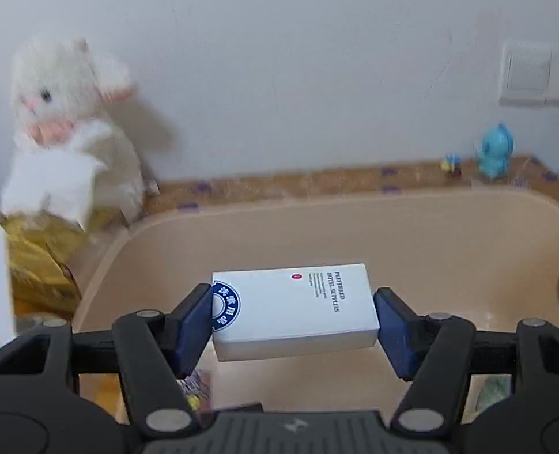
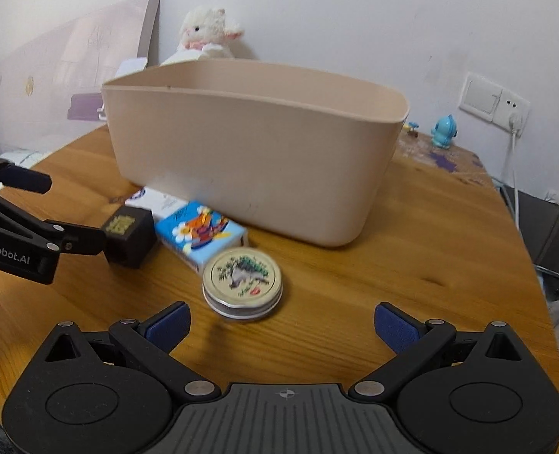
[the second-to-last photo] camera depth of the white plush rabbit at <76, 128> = 41.2 cm
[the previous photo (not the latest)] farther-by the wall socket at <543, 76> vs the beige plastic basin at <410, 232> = 23.1 cm
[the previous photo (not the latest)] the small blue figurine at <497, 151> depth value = 51.8 cm
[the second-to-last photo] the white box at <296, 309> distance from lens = 13.6 cm
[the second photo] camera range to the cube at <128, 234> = 19.4 cm
